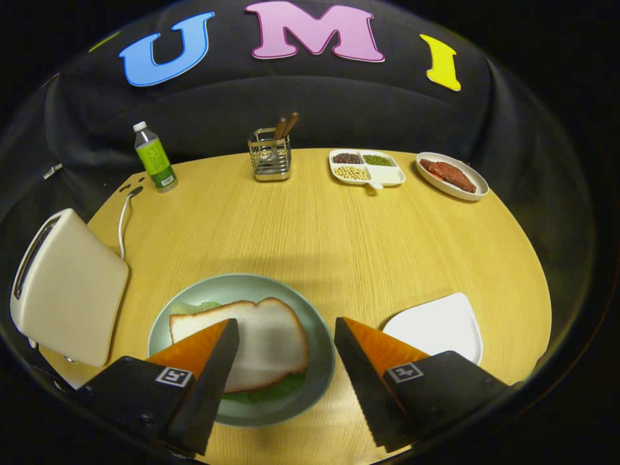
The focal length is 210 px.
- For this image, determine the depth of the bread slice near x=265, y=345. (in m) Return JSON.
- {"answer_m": 0.161}
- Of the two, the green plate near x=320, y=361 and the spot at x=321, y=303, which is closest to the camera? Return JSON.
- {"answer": "green plate near x=320, y=361"}
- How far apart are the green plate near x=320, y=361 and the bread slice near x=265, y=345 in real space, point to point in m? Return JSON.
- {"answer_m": 0.056}
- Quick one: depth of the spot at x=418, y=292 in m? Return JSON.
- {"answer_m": 0.236}
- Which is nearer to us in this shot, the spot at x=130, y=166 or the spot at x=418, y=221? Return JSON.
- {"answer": "spot at x=418, y=221"}
